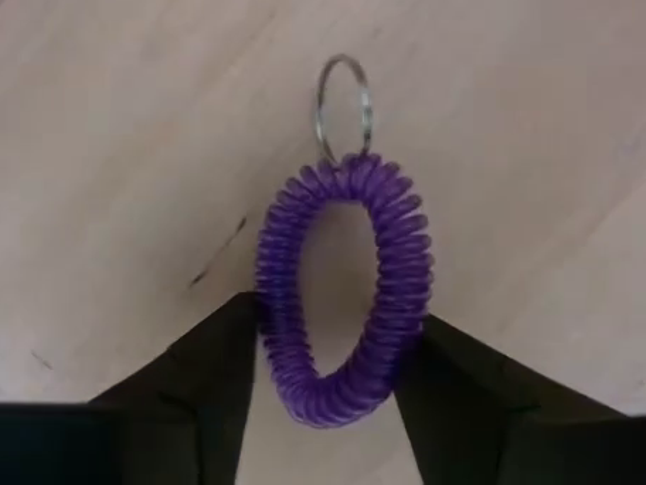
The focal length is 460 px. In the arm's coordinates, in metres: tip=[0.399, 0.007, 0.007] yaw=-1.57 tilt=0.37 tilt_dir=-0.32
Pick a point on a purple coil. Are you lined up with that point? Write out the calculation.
Purple coil: pixel (327, 400)
Going straight down, the gripper lands at: (315, 314)
Offset right in the image ≈ -0.002 m
Offset up in the image ≈ -0.012 m
Image right, in the arm's axes = (cos(yaw), sin(yaw)) = (cos(-1.57), sin(-1.57)) = (0.001, -1.000)
Image up, in the arm's axes = (-sin(yaw), cos(yaw)) = (1.000, 0.001)
Move = offset right × image right + offset up × image up = -0.002 × (0.001, -1.000) + (-0.012) × (1.000, 0.001) = (-0.012, 0.002) m
New position = tip + move = (0.399, 0.007) + (-0.012, 0.002) = (0.387, 0.009) m
Length of the move = √((-0.012)² + 0.002²) = 0.012 m
Lined up (within 0.02 m)? 0.012 < 0.02, so yes
